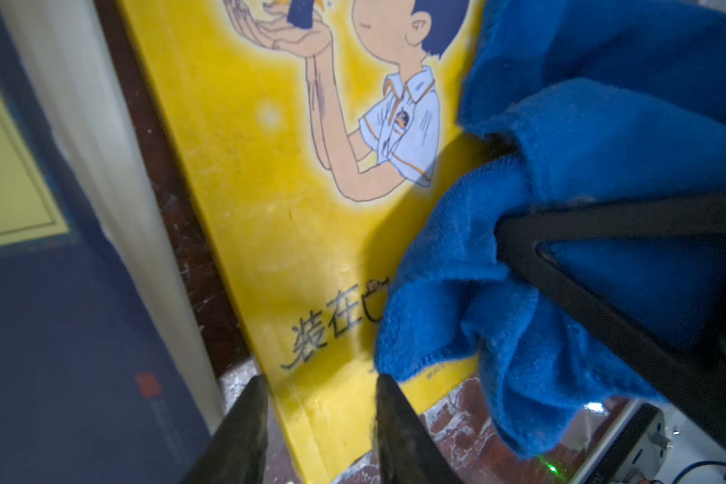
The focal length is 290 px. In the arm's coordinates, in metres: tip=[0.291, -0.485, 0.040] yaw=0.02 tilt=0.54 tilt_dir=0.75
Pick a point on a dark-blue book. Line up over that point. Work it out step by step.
Dark-blue book: at (26, 328)
Going straight down, the gripper lands at: (309, 370)
Offset right in the picture ≈ -0.077 m
Offset up in the picture ≈ 0.029 m
Picture right, in the arm's axes = (cos(yaw), sin(yaw)) = (cos(0.02), sin(0.02)) = (1.000, 0.020)
Picture up, in the arm's axes = (-sin(yaw), cos(yaw)) = (-0.020, 1.000)
Move = offset right × picture right + offset up × picture up = -0.077 × (1.000, 0.020) + 0.029 × (-0.020, 1.000) = (-0.078, 0.027) m
New position = tip + move = (0.291, -0.485) + (-0.078, 0.027) = (0.213, -0.458) m
Distance to move = √((-0.078)² + 0.027²) = 0.083 m
Lined up before moving (within 0.02 m)? 0.083 ≥ 0.02, so no
